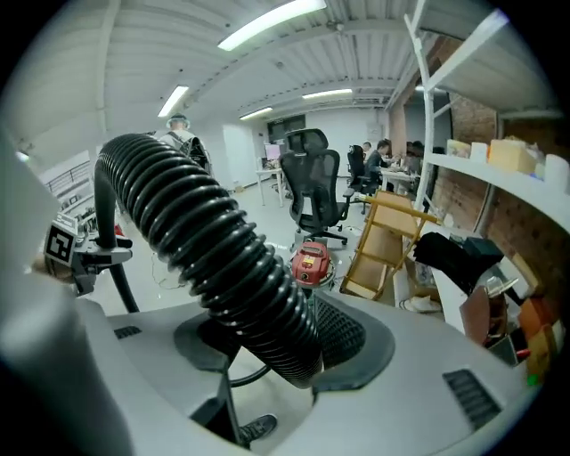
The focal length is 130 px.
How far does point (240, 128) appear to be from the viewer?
4157 mm

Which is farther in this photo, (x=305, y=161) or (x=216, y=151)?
(x=216, y=151)

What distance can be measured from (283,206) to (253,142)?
361.9cm

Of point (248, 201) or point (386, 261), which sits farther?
point (248, 201)

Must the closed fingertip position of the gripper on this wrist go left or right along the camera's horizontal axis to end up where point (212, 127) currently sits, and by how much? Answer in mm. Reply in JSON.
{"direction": "left", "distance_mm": 2381}

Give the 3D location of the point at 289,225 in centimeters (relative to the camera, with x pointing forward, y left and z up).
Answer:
(208.0, -11.6, 0.8)

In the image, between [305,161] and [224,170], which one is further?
[224,170]

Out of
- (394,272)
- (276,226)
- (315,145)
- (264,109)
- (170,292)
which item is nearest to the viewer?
(394,272)

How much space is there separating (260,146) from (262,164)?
10.358 feet

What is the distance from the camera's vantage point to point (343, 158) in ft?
14.230

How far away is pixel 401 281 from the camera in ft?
2.557

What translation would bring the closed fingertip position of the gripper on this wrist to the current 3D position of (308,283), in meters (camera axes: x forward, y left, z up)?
(0.626, -0.157, -0.276)

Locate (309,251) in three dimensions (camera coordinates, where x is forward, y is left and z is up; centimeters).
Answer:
(83.2, -17.1, -16.0)

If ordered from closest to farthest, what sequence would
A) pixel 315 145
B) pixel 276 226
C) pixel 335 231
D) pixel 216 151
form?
pixel 315 145
pixel 335 231
pixel 276 226
pixel 216 151

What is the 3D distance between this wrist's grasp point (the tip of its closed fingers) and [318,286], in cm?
72.6

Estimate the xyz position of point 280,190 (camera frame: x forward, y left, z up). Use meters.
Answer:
(2.657, 0.028, 0.727)

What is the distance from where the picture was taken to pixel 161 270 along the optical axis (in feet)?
4.602

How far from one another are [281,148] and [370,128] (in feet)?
10.598

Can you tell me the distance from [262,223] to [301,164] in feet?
4.690

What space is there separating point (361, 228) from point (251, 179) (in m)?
4.533

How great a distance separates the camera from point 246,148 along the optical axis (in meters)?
4.572

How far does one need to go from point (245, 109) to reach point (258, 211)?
3.851 meters

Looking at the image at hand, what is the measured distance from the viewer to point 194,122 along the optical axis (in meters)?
3.322

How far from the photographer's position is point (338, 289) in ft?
3.362

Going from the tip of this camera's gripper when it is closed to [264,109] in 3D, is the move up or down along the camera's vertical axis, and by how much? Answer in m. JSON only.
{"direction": "up", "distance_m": 3.437}

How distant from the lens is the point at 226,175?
14.455 feet

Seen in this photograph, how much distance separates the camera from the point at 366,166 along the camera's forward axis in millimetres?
1880
